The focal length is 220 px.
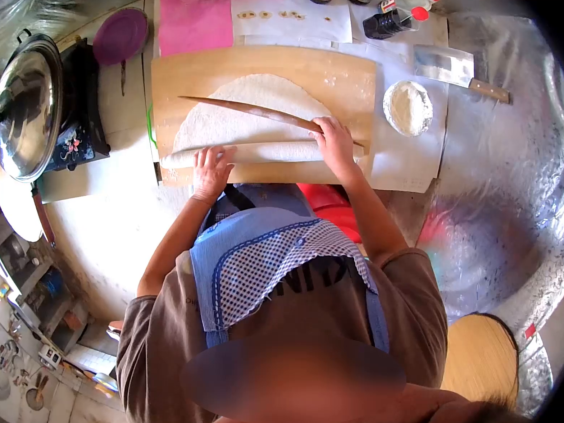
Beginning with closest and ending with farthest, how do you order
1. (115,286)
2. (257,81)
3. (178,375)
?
(178,375) → (257,81) → (115,286)

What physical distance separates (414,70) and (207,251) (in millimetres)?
691

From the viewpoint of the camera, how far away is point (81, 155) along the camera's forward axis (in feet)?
1.316

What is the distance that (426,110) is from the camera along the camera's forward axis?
0.477 m

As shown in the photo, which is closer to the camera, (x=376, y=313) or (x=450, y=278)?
(x=376, y=313)

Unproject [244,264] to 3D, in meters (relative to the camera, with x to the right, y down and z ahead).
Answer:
(-0.042, 0.060, 0.244)

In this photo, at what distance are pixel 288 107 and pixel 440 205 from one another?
0.580 meters

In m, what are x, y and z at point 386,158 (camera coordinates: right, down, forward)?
(0.321, -0.159, 0.609)

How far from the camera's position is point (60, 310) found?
1.430m

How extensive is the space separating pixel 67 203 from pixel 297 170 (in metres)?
1.921

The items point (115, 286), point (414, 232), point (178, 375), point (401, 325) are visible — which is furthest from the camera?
point (115, 286)

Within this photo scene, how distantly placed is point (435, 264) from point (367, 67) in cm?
64.6

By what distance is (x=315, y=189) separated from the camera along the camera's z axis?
1293 millimetres

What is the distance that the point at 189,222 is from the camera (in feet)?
1.377

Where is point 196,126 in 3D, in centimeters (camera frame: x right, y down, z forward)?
(-19.9, -20.7, 47.7)

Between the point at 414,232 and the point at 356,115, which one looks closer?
the point at 356,115

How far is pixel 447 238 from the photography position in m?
0.574

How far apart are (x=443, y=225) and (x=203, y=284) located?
740 mm

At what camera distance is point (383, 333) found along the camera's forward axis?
18.9 centimetres

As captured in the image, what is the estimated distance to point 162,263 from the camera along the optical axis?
0.351 metres

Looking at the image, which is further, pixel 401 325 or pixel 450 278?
pixel 450 278

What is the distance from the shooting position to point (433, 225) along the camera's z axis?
65.2 centimetres

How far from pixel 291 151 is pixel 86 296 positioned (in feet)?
9.607
